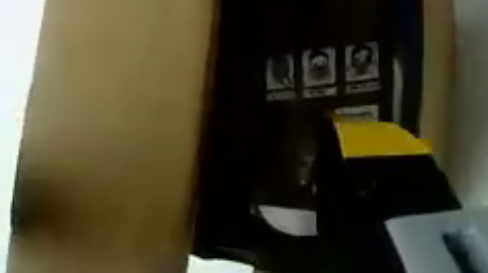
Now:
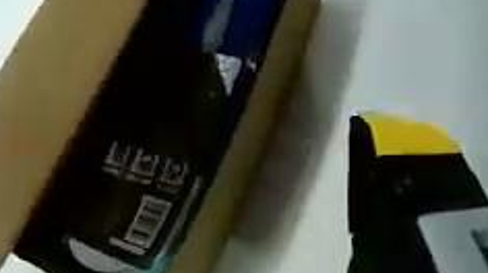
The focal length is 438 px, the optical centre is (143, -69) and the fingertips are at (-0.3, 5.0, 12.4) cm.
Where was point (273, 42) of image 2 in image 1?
out of view
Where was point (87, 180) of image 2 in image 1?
[255, 122]
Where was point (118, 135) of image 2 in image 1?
[269, 49]
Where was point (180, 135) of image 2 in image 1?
[348, 13]
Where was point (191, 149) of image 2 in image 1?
[369, 25]
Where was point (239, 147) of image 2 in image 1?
out of view
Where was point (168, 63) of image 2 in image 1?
out of view
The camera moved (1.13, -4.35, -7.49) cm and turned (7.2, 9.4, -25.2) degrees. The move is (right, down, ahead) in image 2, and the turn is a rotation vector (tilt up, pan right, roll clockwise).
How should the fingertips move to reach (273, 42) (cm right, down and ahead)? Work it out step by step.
In image 1: out of view, so can't triangulate
Estimated depth: about 26.8 cm
Right of the camera: about 8.4 cm
Down from the camera: about 7.2 cm
From the fingertips = (right, down, depth) - fingertips = (8.4, 7.2, 26.8) - (-0.3, 5.0, 12.4) = (8.7, 2.2, 14.4) cm
Would closing now pinch that exact spot? no
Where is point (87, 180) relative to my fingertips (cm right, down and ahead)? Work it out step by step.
In image 1: (255, 122)
Lens distortion: too large to triangulate
Estimated depth: about 26.3 cm
Right of the camera: about -3.8 cm
Down from the camera: about 17.1 cm
From the fingertips = (right, down, depth) - fingertips = (-3.8, 17.1, 26.3) - (-0.3, 5.0, 12.4) = (-3.5, 12.1, 13.9) cm
Would closing now pinch that exact spot? no
